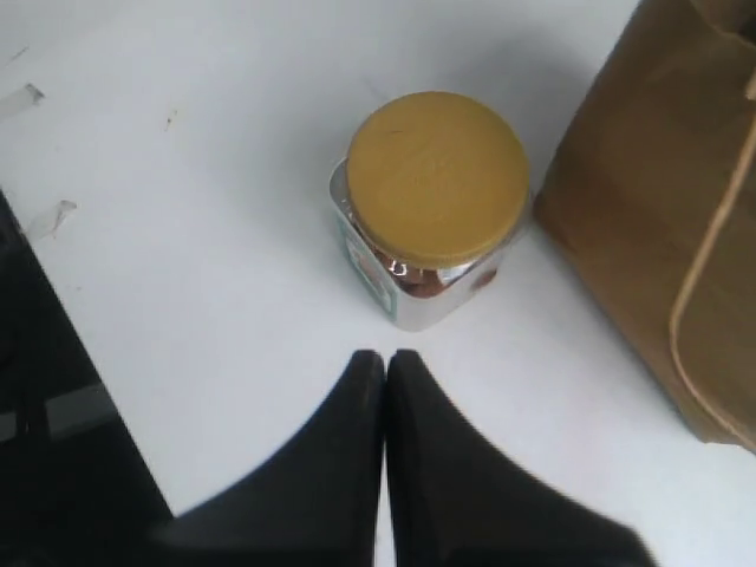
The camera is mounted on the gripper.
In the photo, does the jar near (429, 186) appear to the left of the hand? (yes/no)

No.

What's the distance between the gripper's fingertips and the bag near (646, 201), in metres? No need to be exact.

Roughly 0.23m.

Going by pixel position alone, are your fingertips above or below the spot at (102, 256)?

Below.

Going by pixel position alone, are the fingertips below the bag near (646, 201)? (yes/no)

Yes.

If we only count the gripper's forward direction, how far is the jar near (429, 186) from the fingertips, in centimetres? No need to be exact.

Roughly 19cm.

